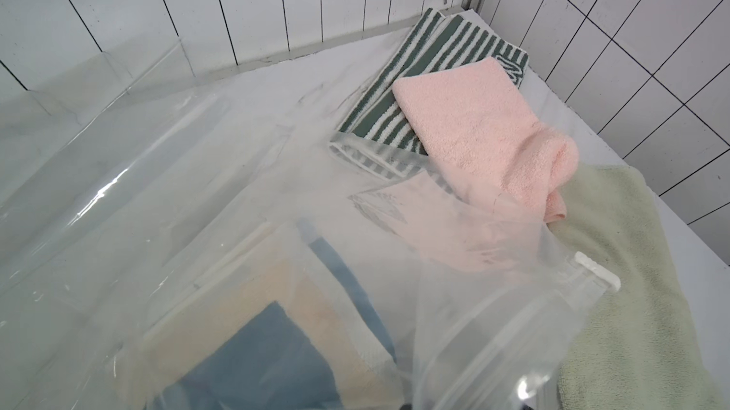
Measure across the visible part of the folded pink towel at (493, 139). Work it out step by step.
Physical size: about 24.8 cm
Edges: (430, 74), (565, 214)
Size in pixels = sqrt((565 - 430)^2 + (214 - 74)^2) = 194 px
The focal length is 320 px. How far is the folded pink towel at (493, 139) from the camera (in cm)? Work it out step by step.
Distance = focal length * physical size / size in pixels = 320 * 24.8 / 194 = 40.9 cm
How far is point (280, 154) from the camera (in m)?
0.38
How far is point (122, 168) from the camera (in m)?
0.33
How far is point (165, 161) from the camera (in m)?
0.34
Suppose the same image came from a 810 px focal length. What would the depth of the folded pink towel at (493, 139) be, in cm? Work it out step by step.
Distance = focal length * physical size / size in pixels = 810 * 24.8 / 194 = 103.5 cm
